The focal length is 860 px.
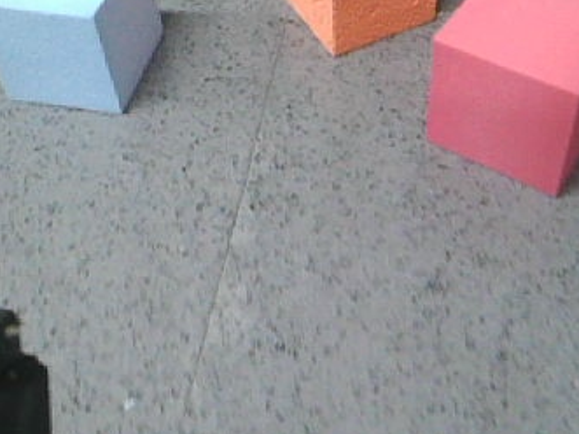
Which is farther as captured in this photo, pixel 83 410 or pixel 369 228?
pixel 369 228

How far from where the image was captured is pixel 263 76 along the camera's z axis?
0.42 metres

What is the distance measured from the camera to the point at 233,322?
1.092 feet

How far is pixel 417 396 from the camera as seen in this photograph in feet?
1.02

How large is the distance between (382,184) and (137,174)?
0.356 ft

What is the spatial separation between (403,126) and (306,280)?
92 mm

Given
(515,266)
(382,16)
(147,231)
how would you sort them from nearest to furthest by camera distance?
(515,266)
(147,231)
(382,16)

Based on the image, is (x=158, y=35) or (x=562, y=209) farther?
(x=158, y=35)

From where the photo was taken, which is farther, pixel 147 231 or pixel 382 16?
pixel 382 16

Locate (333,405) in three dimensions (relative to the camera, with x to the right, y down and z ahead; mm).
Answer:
(15, 65, 310)

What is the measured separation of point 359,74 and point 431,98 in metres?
0.06

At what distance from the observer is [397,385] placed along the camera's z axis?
1.027ft

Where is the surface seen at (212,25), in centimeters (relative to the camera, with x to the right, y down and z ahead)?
(-4.0, -10.0, 44.3)

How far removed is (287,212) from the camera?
363 millimetres

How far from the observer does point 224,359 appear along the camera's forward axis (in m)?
0.32

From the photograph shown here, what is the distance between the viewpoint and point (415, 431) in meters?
0.30

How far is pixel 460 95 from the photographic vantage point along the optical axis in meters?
0.35

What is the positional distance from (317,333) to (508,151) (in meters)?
0.11

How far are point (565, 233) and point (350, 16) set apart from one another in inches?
5.63

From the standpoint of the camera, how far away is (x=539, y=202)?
358 millimetres

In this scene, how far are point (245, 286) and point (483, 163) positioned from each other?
0.378 feet

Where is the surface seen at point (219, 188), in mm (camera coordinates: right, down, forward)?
(-30, -13, 374)

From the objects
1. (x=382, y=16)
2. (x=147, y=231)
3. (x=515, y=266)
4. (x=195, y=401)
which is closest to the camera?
(x=195, y=401)
